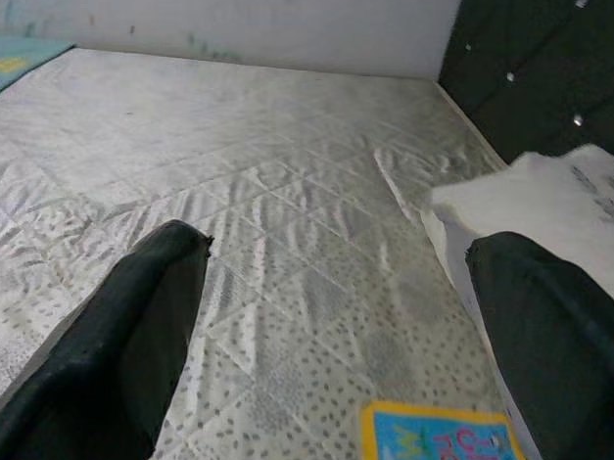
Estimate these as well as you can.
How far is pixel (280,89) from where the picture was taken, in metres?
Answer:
Maybe 1.153 metres.
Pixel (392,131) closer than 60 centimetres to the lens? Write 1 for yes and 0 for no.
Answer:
0
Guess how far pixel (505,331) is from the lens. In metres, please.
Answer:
0.088 metres, roughly.
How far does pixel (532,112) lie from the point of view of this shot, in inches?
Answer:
I'd estimate 33.6 inches.
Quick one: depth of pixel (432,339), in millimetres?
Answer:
The camera is 542 millimetres from pixel (432,339).
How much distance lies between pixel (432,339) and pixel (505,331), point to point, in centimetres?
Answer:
Estimated: 48.7 centimetres.
